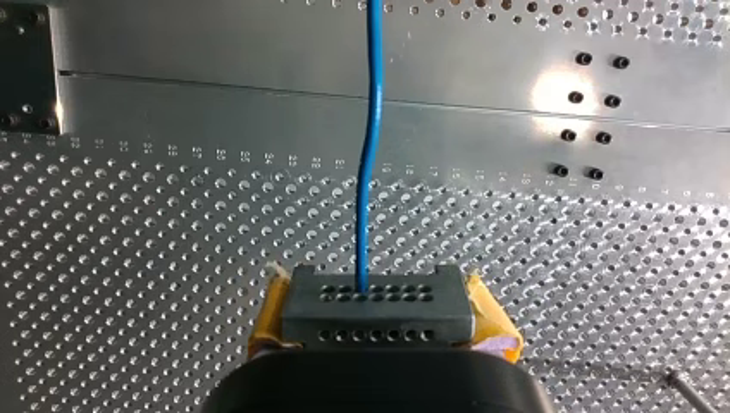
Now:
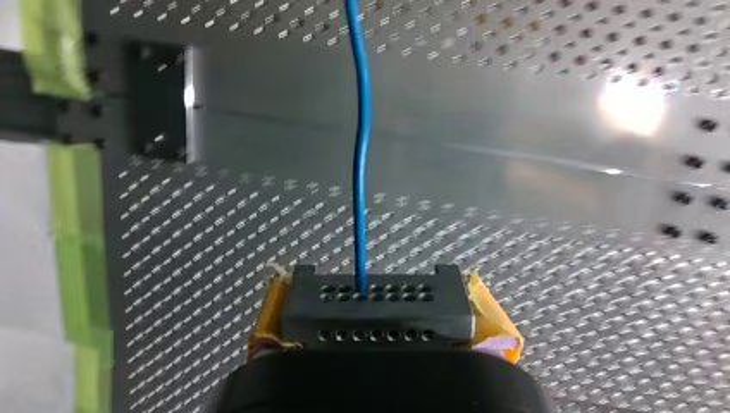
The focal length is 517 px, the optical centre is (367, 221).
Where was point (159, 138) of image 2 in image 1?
[25, 110]
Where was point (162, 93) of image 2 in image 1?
[25, 59]
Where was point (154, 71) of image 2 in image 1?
[14, 35]
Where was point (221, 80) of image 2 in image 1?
[88, 41]
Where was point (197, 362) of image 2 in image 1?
[93, 355]
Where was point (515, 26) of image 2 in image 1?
out of view
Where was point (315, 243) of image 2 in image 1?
[209, 213]
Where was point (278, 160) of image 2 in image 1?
[159, 126]
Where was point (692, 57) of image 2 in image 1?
out of view
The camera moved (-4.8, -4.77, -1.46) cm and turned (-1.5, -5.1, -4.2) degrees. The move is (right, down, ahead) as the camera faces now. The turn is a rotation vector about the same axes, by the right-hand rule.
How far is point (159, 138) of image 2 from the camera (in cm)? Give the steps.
Same point in image 1: (25, 110)
Lens distortion: small
Corrected for the turn = (25, 110) rotated by (1.5, 5.1, 4.2) degrees = (95, 80)
Disparity in x = 95 - 159 = -64 px
Pixels from centre = 95 - 367 = -272 px
Depth = (focal length * move right - pixels from centre * move ahead) / disparity = (517 * (-4.8) - (-272) * (-1.46)) / (-64) = (-2481.6 - 397.12) / (-64) = -2878.72 / (-64) = 45.0 cm
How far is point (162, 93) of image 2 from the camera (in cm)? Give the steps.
Same point in image 1: (25, 59)
Lens distortion: small
Corrected for the turn = (25, 59) rotated by (1.5, 5.1, 4.2) degrees = (97, 31)
Disparity in x = 97 - 162 = -65 px
Pixels from centre = 97 - 367 = -270 px
Depth = (focal length * move right - pixels from centre * move ahead) / disparity = (517 * (-4.8) - (-270) * (-1.46)) / (-65) = (-2481.6 - 394.2) / (-65) = -2875.8 / (-65) = 44.2 cm
